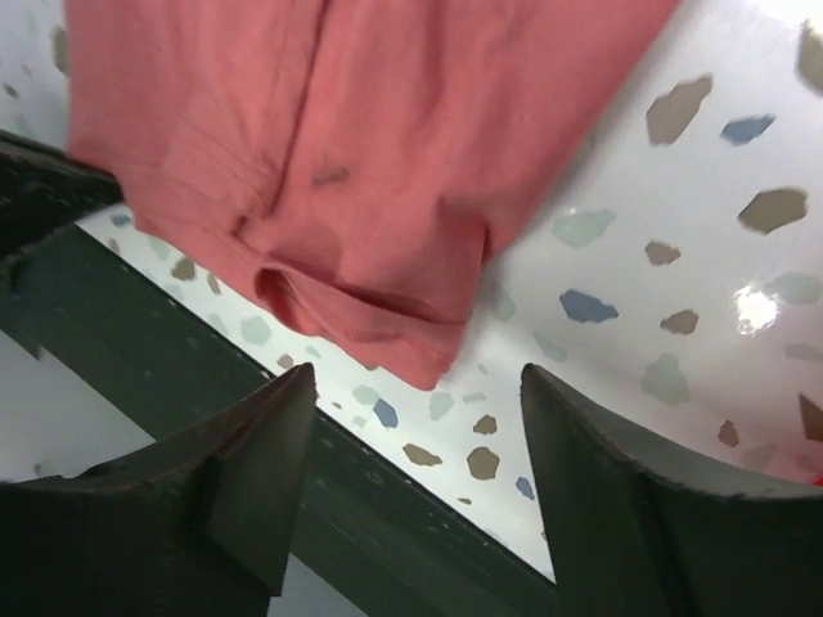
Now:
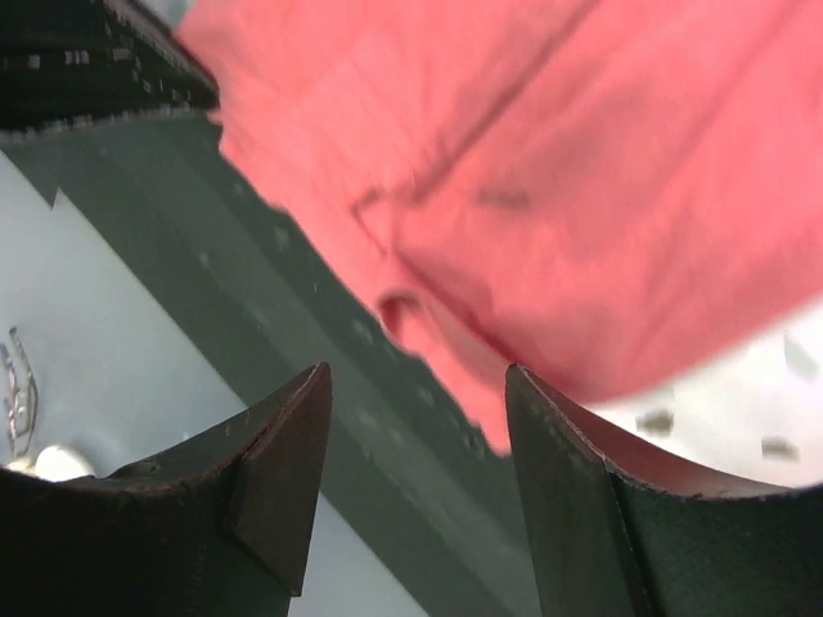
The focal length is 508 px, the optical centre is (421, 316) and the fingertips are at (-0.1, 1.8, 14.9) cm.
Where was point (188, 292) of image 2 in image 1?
[146, 403]
